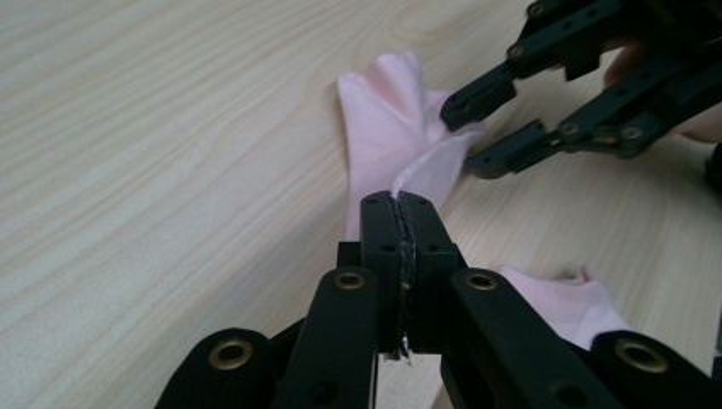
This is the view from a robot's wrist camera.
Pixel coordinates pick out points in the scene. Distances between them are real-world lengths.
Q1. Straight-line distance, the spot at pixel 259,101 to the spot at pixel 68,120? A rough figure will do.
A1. My estimate is 3 inches.

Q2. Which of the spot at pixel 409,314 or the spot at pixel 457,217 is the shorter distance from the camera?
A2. It looks like the spot at pixel 409,314 is nearer.

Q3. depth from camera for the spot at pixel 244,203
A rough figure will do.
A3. Close to 7 inches.

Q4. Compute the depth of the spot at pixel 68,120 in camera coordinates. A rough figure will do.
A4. Close to 6 inches.

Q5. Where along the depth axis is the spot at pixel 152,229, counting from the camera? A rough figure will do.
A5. Around 6 inches.

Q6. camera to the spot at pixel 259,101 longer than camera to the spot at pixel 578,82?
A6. No.

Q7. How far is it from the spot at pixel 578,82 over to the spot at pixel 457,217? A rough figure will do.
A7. The distance is about 7 inches.

